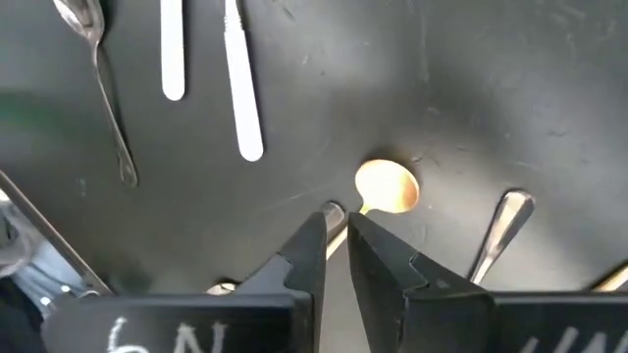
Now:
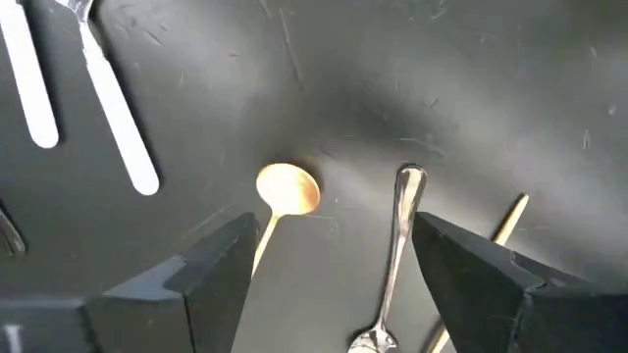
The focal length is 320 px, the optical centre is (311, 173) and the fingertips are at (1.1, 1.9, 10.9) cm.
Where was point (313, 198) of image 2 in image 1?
[410, 201]
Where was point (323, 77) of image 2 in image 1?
[449, 83]
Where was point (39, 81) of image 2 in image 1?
[180, 39]
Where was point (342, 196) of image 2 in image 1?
[437, 205]
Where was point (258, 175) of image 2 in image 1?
[360, 167]
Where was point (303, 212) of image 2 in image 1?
[396, 211]
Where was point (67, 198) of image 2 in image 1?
[179, 148]
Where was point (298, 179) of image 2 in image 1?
[402, 181]
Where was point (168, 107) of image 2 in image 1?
[287, 84]
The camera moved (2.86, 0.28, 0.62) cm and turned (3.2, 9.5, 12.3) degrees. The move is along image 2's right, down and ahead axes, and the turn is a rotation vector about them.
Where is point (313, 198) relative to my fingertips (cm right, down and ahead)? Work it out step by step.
Same point in image 1: (410, 201)
Lens distortion: small
Corrected for the turn = (410, 201) rotated by (-3.2, -9.5, -12.3) degrees = (360, 202)
Shift in x = 360 - 313 = 47 px
Pixels from centre = 360 - 311 = 49 px
Depth = (focal length * move right - pixels from centre * move ahead) / shift = (320 * 2.86 - 49 * 0.62) / 47 = (915.2 - 30.38) / 47 = 884.82 / 47 = 18.8 cm
Right of the camera = (x - centre x) * depth / focal length = (313 - 311) * 18.8 / 320 = 0.1 cm
Down from the camera = (y - centre y) * depth / focal length = (198 - 173) * 18.8 / 320 = 1.5 cm
From the fingertips = (right, down, depth) - fingertips = (0.1, 1.5, 18.8) - (1.1, 1.9, 10.9) = (-1.0, -0.4, 7.9) cm
Between the fingers? no
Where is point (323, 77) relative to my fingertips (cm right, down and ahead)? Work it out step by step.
Same point in image 1: (449, 83)
Lens distortion: small
Corrected for the turn = (449, 83) rotated by (-3.2, -9.5, -12.3) degrees = (370, 86)
Shift in x = 370 - 323 = 47 px
Pixels from centre = 370 - 311 = 59 px
Depth = (focal length * move right - pixels from centre * move ahead) / shift = (320 * 2.86 - 59 * 0.62) / 47 = (915.2 - 36.58) / 47 = 878.62 / 47 = 18.7 cm
Right of the camera = (x - centre x) * depth / focal length = (323 - 311) * 18.7 / 320 = 0.7 cm
Down from the camera = (y - centre y) * depth / focal length = (77 - 173) * 18.7 / 320 = -5.6 cm
From the fingertips = (right, down, depth) - fingertips = (0.7, -5.6, 18.7) - (1.1, 1.9, 10.9) = (-0.4, -7.5, 7.8) cm
Between the fingers? no
